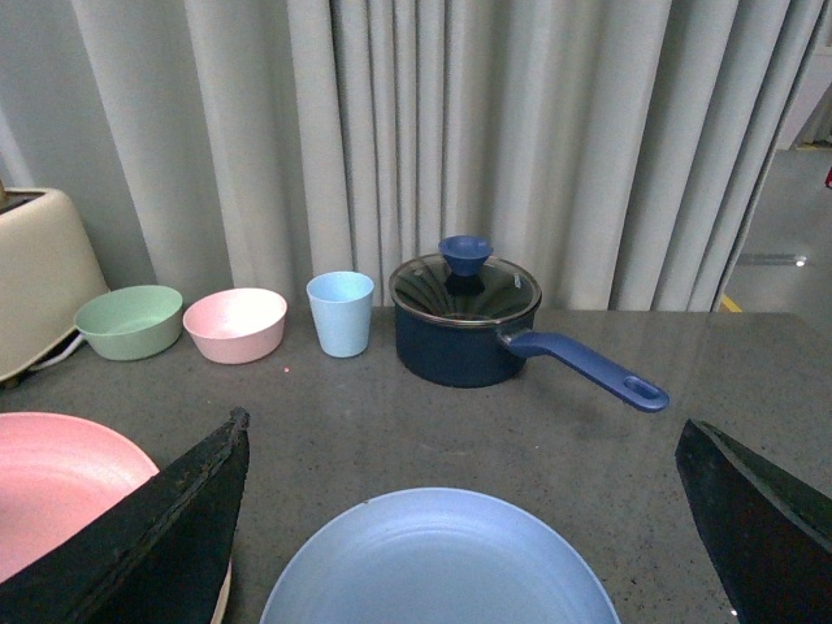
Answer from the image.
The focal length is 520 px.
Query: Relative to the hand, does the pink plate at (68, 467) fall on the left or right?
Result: Left.
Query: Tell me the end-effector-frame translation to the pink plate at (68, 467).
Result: Left 0.282 m, down 0.233 m, forward 0.213 m.
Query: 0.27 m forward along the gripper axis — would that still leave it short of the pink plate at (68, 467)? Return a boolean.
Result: False
